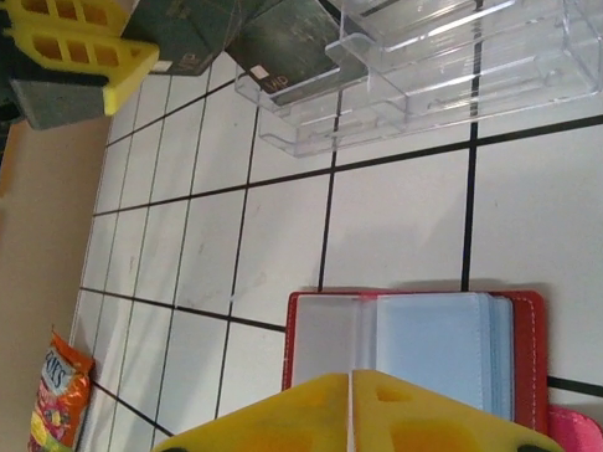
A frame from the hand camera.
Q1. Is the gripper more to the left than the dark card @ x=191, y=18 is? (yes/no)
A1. no

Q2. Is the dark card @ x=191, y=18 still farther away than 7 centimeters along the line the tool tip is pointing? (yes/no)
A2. yes

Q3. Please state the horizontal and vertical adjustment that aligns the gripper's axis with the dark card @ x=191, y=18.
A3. 6.8 centimeters to the left, 5.4 centimeters up

